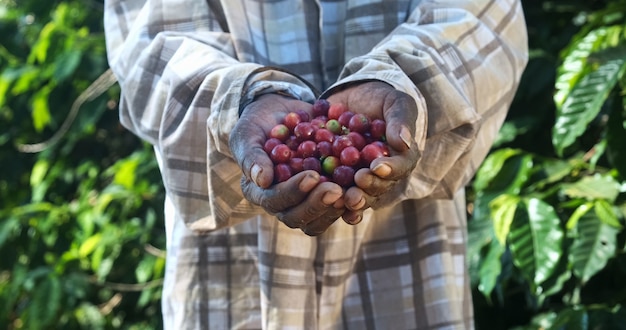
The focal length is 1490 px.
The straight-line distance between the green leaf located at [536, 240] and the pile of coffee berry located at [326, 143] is 0.7 m.
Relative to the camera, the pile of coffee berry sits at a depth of 1.0 m.
